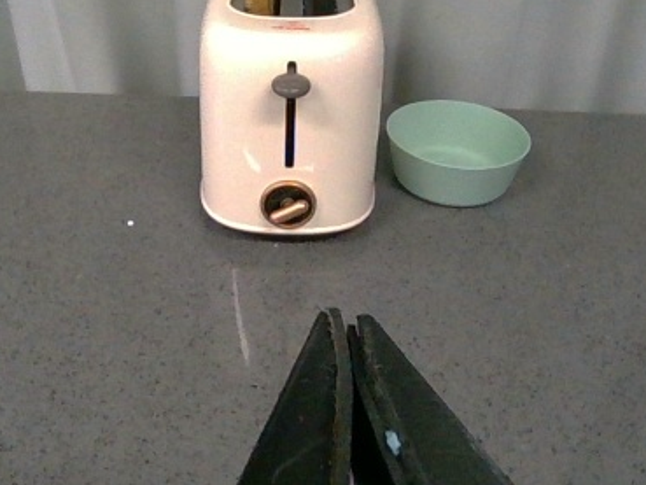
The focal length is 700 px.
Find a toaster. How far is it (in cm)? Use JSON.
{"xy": [291, 79], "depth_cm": 43.2}
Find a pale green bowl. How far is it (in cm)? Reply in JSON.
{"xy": [459, 172], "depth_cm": 54.3}
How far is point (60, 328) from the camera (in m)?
0.448
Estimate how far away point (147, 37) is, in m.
0.741
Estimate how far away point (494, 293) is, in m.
0.484
